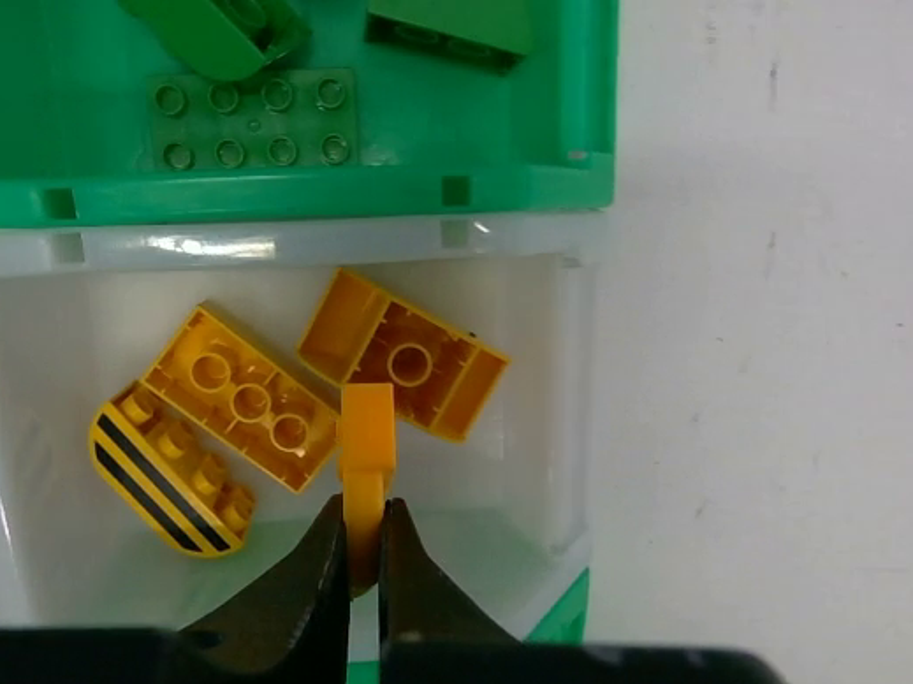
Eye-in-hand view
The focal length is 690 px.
In a per-half count of items, which half's total, left or right, does the green brick near (291,118) add to?

left

Sorting the orange lego near (366,334) and the green brick near (291,118) by pixel row counted from the top, largest first, which ends up first in the list: the orange lego near (366,334) or the green brick near (291,118)?

the orange lego

